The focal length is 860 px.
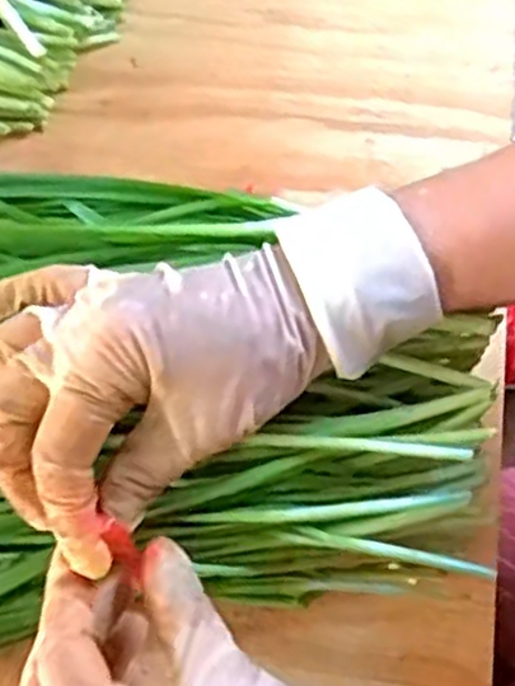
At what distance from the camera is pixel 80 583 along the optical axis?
28.5 centimetres

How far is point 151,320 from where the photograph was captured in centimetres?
25.6

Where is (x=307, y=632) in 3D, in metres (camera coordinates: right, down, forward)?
(0.022, 0.122, 0.360)

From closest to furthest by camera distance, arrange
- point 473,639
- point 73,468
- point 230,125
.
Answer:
point 73,468 → point 473,639 → point 230,125

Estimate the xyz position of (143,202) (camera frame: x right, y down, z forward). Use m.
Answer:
(-0.051, -0.064, 0.404)

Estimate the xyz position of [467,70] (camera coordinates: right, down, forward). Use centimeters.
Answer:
(13.1, -16.8, 52.6)

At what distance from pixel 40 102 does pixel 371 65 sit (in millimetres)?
198

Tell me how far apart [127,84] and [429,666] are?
37.4 cm

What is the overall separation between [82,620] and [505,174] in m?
0.193

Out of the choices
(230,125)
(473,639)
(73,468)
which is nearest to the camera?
(73,468)

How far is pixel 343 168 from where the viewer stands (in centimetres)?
49.0

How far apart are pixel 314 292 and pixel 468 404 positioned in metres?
0.077

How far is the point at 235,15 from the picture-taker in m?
0.565

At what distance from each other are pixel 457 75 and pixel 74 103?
0.758 feet

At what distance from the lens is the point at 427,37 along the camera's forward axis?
540 millimetres

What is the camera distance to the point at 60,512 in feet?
0.879

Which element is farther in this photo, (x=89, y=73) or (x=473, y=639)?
(x=89, y=73)

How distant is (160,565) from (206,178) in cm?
27.7

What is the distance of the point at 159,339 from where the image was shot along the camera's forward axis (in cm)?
25.6

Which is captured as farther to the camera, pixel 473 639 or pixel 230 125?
pixel 230 125

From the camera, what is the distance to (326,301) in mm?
265

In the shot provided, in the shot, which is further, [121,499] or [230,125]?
[230,125]

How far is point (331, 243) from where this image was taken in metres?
0.273
